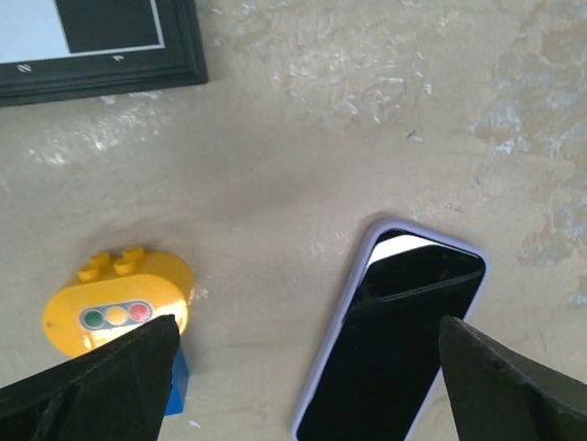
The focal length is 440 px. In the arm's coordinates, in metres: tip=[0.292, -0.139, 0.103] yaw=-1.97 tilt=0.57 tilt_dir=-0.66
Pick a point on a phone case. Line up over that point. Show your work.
Phone case: at (387, 224)
Going straight down, the gripper lands at: (286, 246)
Offset right in the picture ≈ 0.054 m
Offset up in the picture ≈ 0.012 m
Picture right, in the arm's axes = (cos(yaw), sin(yaw)) = (cos(-1.97), sin(-1.97)) = (-0.389, -0.921)
Picture up, in the arm's axes = (-sin(yaw), cos(yaw)) = (0.921, -0.389)
Move = offset right · picture right + offset up · picture up = 0.054 · (-0.389, -0.921) + 0.012 · (0.921, -0.389) = (-0.010, -0.054) m
New position = tip + move = (0.292, -0.139) + (-0.010, -0.054) = (0.282, -0.193) m
Distance to move = √((-0.010)² + (-0.054)²) = 0.055 m
Lined up already (within 0.02 m)? 0.055 ≥ 0.02, so no
